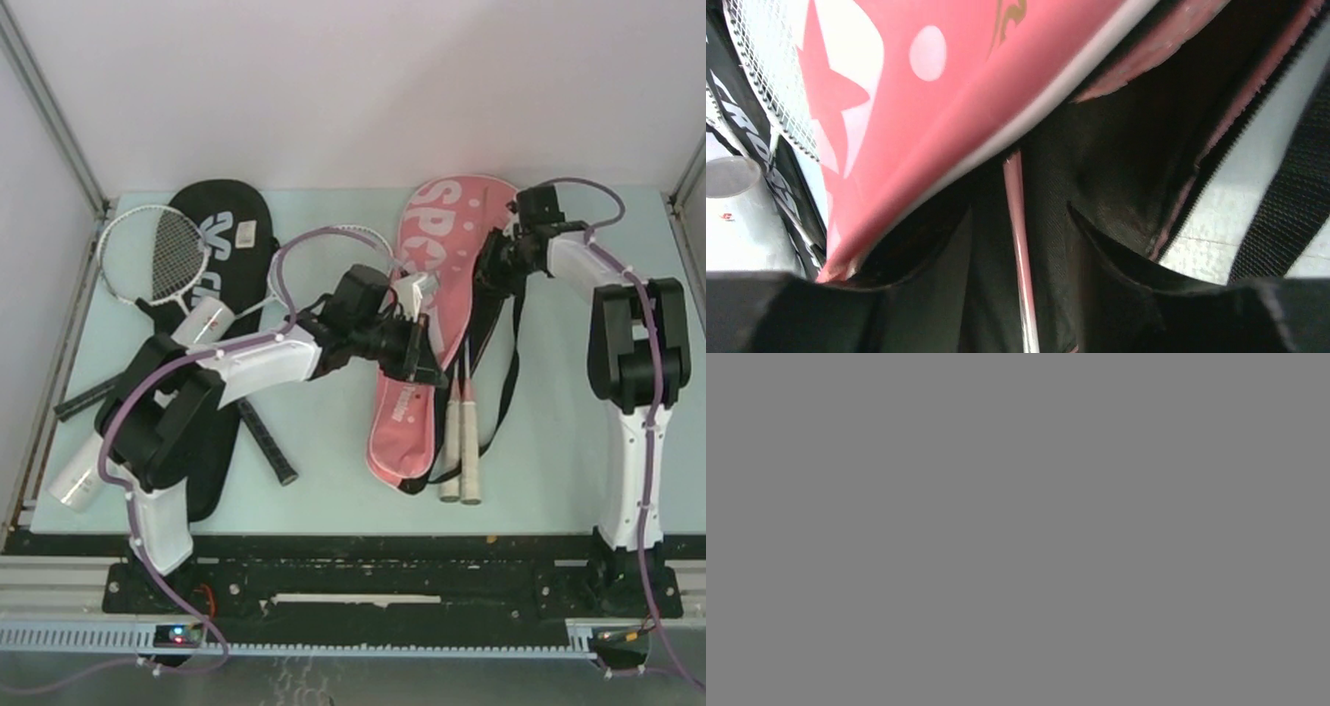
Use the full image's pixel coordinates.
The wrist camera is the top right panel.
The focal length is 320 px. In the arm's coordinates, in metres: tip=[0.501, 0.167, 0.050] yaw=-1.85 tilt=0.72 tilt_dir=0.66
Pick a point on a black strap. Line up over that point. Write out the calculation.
Black strap: at (1283, 213)
Where the gripper would land: (1052, 184)
Offset right in the picture: about 0.098 m
Offset up in the picture: about 0.019 m (measured in the arm's xy plane; from this camera angle, the point appears below the landing spot)
Picture right, in the arm's axes = (cos(yaw), sin(yaw)) = (cos(-1.85), sin(-1.85)) = (-0.276, -0.961)
Picture up, in the arm's axes = (-sin(yaw), cos(yaw)) = (0.961, -0.276)
Move = offset right * picture right + offset up * picture up = 0.098 * (-0.276, -0.961) + 0.019 * (0.961, -0.276) = (-0.009, -0.099) m
Goal = tip + move = (0.501, 0.167) + (-0.009, -0.099) = (0.492, 0.068) m
Length of the move = sqrt((-0.009)^2 + (-0.099)^2) = 0.099 m
Lined up before the move (within 0.02 m)? 0.099 >= 0.02, so no
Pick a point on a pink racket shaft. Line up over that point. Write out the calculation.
Pink racket shaft: at (1015, 199)
Where the gripper would land: (1052, 184)
Offset right in the picture: about -0.023 m
Offset up in the picture: about -0.018 m
Picture right, in the arm's axes = (cos(yaw), sin(yaw)) = (cos(-1.85), sin(-1.85)) = (-0.276, -0.961)
Picture up, in the arm's axes = (-sin(yaw), cos(yaw)) = (0.961, -0.276)
Move = offset right * picture right + offset up * picture up = -0.023 * (-0.276, -0.961) + (-0.018) * (0.961, -0.276) = (-0.011, 0.027) m
Goal = tip + move = (0.501, 0.167) + (-0.011, 0.027) = (0.490, 0.194) m
Length of the move = sqrt((-0.011)^2 + 0.027^2) = 0.029 m
Lined up before the move (within 0.02 m)? 0.029 >= 0.02, so no
